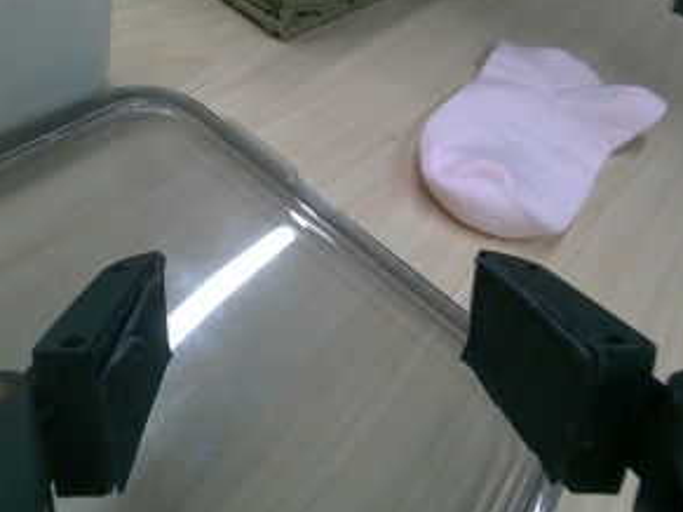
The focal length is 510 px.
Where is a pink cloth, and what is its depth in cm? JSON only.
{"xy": [524, 135], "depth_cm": 25.8}
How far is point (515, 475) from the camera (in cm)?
14.9
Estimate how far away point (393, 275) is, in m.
0.186
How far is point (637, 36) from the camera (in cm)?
36.8
